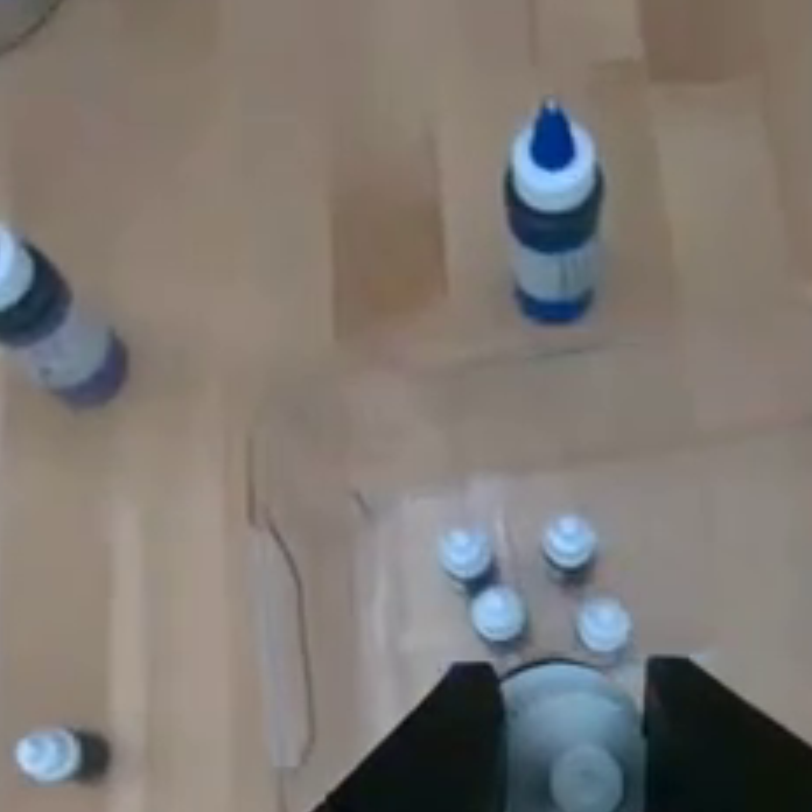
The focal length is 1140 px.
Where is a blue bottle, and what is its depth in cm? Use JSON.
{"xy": [554, 180], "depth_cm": 37.6}
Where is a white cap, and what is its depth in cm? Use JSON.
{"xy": [502, 610], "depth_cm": 39.2}
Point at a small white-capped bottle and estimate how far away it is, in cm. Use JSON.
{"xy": [572, 537], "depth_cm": 39.8}
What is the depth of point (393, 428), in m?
0.456
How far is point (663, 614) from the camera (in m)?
0.426
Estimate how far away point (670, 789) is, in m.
0.088
